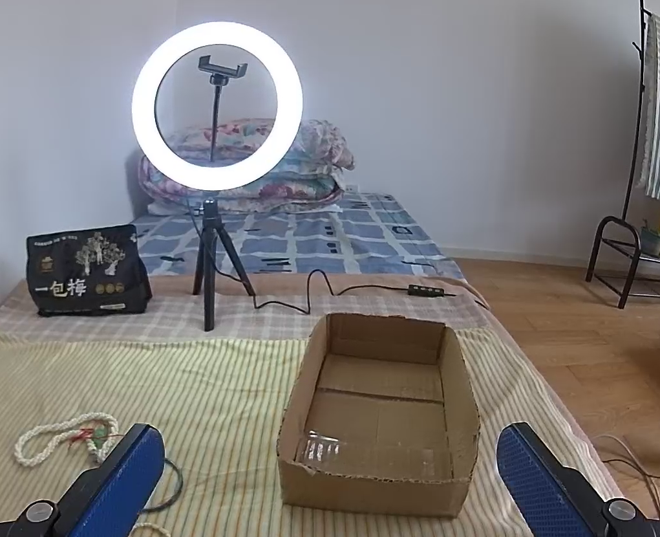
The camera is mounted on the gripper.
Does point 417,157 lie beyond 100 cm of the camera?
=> yes
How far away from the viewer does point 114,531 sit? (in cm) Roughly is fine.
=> 7 cm
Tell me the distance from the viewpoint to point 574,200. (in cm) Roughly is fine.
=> 187 cm
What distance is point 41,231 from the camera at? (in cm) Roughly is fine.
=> 78 cm
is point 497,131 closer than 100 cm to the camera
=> no
